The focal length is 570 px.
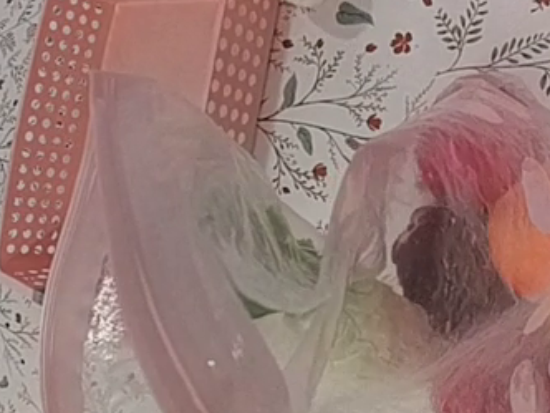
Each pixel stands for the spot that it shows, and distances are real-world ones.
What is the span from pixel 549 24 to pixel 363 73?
138 millimetres

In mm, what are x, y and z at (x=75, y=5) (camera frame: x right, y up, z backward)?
(-186, 186, -482)

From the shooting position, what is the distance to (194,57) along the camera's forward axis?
0.468 meters

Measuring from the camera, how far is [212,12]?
46.0 cm

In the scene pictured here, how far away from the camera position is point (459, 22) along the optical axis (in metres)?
0.363

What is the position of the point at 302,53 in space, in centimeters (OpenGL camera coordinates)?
(2.2, 11.7, -42.3)

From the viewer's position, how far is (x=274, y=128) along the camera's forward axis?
43.1 centimetres

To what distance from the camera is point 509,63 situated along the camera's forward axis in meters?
0.347

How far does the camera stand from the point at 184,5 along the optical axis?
0.477 m

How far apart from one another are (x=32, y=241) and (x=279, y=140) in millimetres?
254

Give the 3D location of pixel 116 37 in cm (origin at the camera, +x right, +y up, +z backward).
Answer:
(-15.3, 16.4, -51.8)

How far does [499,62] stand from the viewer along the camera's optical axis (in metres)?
0.350

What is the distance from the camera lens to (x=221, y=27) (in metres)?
0.361

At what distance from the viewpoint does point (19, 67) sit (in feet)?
1.978
